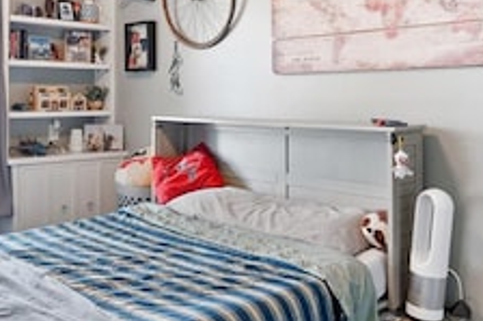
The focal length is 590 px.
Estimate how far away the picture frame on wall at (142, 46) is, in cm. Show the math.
Edge pixels: (140, 20), (140, 72)
True size ≈ 39.9 cm
Size in pixels = 72 − 20 = 52 px
Depth = focal length × true size / size in pixels = 590 × 39.9 / 52 = 452.7 cm
